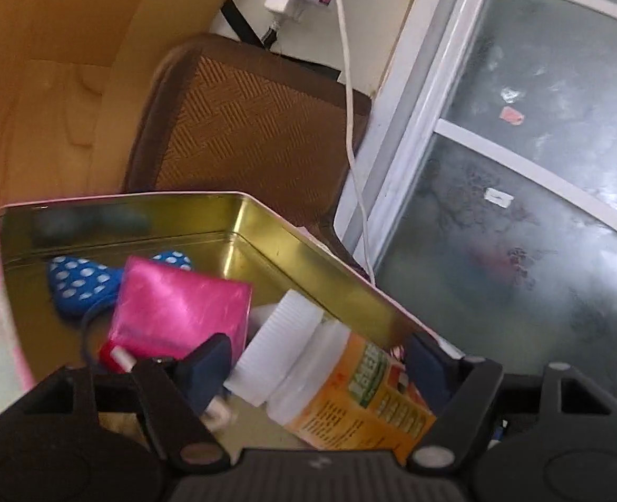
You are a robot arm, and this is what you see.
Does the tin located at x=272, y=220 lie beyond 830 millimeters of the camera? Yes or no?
no
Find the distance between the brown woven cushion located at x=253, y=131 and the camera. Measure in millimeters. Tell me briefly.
Close to 432 millimeters.
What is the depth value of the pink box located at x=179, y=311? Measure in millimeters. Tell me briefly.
About 260 millimeters from the camera.
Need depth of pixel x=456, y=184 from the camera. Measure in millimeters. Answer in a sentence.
I'd say 539 millimeters.
